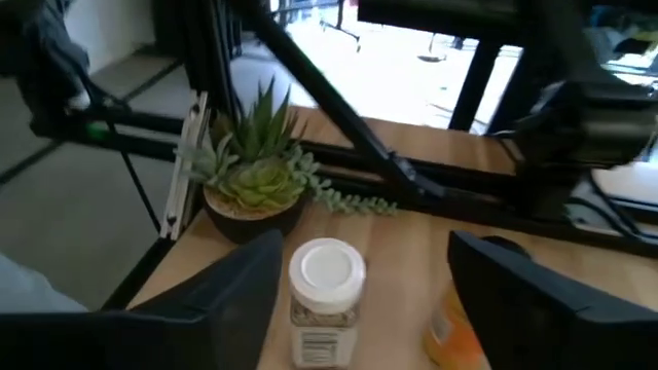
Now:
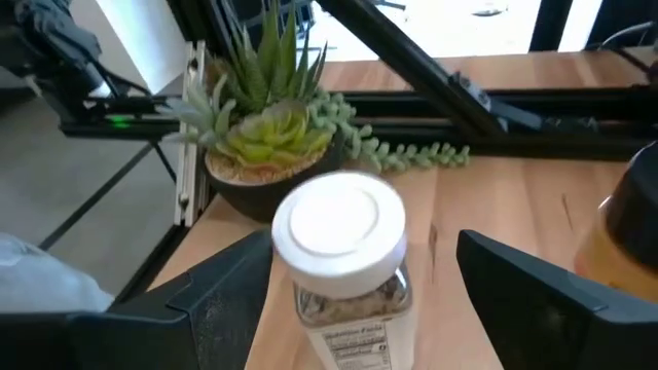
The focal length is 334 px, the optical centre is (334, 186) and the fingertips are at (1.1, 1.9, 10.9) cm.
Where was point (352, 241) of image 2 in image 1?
[336, 283]
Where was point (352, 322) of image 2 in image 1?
[320, 327]
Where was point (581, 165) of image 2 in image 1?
[465, 225]
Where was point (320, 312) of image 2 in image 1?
[304, 318]
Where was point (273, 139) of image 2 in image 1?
[265, 189]
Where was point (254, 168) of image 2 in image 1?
[250, 209]
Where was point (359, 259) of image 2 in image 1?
[334, 293]
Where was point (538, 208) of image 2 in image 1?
[435, 253]
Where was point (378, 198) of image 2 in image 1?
[352, 259]
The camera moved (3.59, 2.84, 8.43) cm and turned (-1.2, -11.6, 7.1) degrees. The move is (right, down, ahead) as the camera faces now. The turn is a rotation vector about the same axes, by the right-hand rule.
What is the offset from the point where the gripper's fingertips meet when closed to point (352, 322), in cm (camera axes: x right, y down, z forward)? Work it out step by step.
Same point in image 1: (320, 327)
Lens distortion: small
With the camera's turn undone = (320, 327) rotated by (1.2, 11.6, -7.1) degrees = (405, 318)
Parallax in x = 405 - 352 = 53 px
Pixels from centre = 405 - 334 = 71 px
Depth = (focal length * move right - pixels from centre * move ahead) / parallax = (334 * 3.59 - 71 * 8.43) / 53 = (1199.06 - 598.53) / 53 = 600.53 / 53 = 11.3 cm
Right of the camera = (x - centre x) * depth / focal length = (352 - 334) * 11.3 / 334 = 0.6 cm
Down from the camera = (y - centre y) * depth / focal length = (322 - 186) * 11.3 / 334 = 4.6 cm
Offset = (right, down, depth) - fingertips = (0.6, 4.6, 11.3) - (1.1, 1.9, 10.9) = (-0.5, 2.7, 0.4) cm
If I closed now, would that point be between the fingertips? no
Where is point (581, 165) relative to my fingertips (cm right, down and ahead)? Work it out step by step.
Same point in image 1: (465, 225)
Lens distortion: small
With the camera's turn undone = (465, 225) rotated by (1.2, 11.6, -7.1) degrees = (555, 199)
Parallax in y = 199 - 165 = 34 px
Pixels from centre = 199 - 186 = 13 px
Depth = (focal length * move down - pixels from centre * move ahead) / parallax = (334 * 2.84 - 13 * 8.43) / 34 = (948.56 - 109.59) / 34 = 838.97 / 34 = 24.7 cm
Right of the camera: about 18.5 cm
Down from the camera: about -1.6 cm
Offset = (right, down, depth) - fingertips = (18.5, -1.6, 24.7) - (1.1, 1.9, 10.9) = (17.4, -3.5, 13.8) cm
If I closed now, would that point be between the fingertips? no
